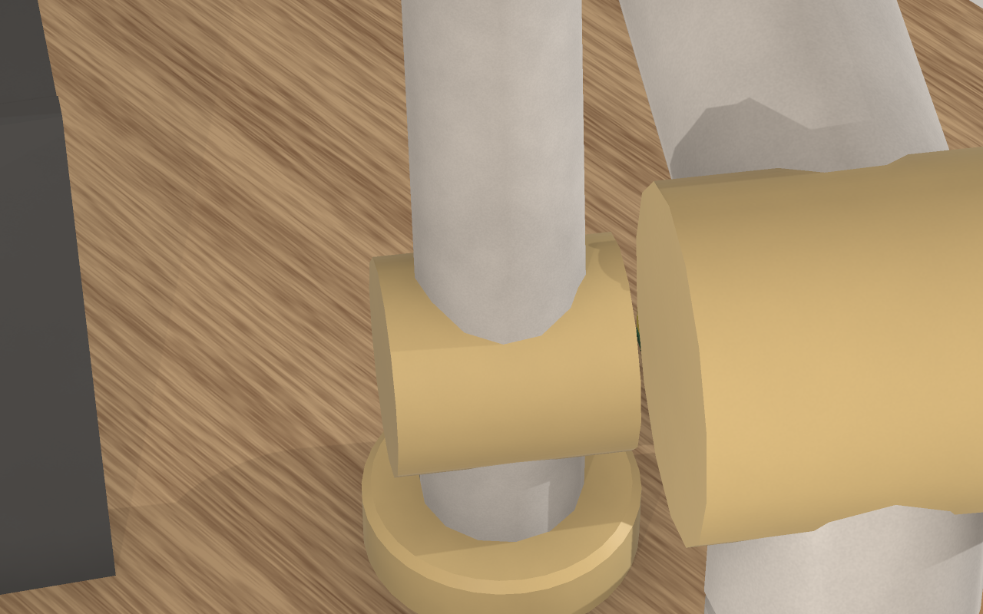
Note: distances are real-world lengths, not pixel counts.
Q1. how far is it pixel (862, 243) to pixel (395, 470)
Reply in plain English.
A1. The distance of pixel (862, 243) from pixel (395, 470) is about 0.60m.

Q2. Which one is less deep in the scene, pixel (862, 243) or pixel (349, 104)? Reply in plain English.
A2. Comparing how far pixel (862, 243) and pixel (349, 104) are from the camera, the nearer is pixel (862, 243).

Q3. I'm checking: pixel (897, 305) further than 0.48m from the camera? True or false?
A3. True.

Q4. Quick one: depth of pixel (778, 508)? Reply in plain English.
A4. The camera is separated from pixel (778, 508) by 0.82m.

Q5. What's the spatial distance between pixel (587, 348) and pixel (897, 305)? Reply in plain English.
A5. The actual distance between pixel (587, 348) and pixel (897, 305) is close to 0.57m.

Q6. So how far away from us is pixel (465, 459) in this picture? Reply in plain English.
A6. Pixel (465, 459) has a depth from the camera of 1.39m.

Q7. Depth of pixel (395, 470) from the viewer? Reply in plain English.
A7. In camera coordinates, pixel (395, 470) has a depth of 1.40m.

